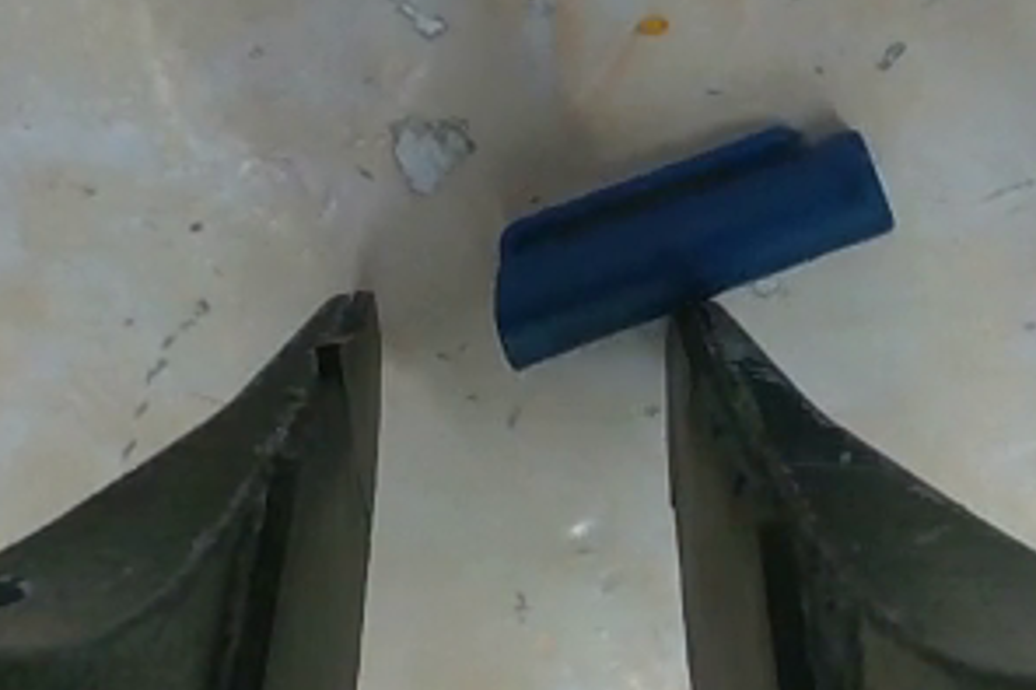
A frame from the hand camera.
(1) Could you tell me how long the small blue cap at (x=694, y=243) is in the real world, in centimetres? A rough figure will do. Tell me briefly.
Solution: The length of the small blue cap at (x=694, y=243) is about 4 centimeters.
